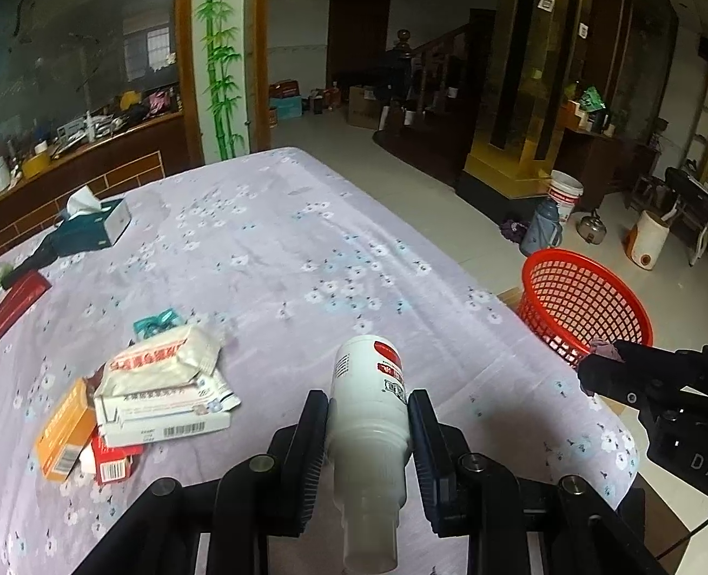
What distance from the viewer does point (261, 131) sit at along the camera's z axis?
111.3 cm

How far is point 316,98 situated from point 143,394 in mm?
4668

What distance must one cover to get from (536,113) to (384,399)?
2.083 m

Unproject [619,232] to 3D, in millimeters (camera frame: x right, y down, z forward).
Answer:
(2314, -542, 2220)

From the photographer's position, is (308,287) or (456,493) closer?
(456,493)

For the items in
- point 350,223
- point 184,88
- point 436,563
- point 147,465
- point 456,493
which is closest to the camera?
point 456,493

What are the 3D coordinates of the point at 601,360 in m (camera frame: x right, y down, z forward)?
(0.121, 0.034, 0.127)

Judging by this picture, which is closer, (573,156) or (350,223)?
(350,223)

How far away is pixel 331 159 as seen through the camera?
9.020 feet

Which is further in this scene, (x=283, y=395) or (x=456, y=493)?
(x=283, y=395)

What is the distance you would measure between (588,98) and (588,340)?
6.895 ft

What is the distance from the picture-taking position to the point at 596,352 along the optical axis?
13.7 cm

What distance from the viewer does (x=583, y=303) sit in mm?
432

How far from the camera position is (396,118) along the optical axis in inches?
123.69

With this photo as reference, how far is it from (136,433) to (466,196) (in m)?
2.374

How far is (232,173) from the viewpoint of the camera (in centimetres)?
65.2

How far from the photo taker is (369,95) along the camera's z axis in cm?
324.2

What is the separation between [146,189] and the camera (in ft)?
2.010

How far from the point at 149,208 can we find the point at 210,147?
0.734m

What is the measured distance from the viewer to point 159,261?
42.2 centimetres

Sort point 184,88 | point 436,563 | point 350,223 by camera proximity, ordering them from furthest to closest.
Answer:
point 184,88 > point 350,223 > point 436,563

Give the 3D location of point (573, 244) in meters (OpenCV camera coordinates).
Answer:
(1.529, -0.332, 1.956)

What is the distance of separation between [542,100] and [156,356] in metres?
2.127
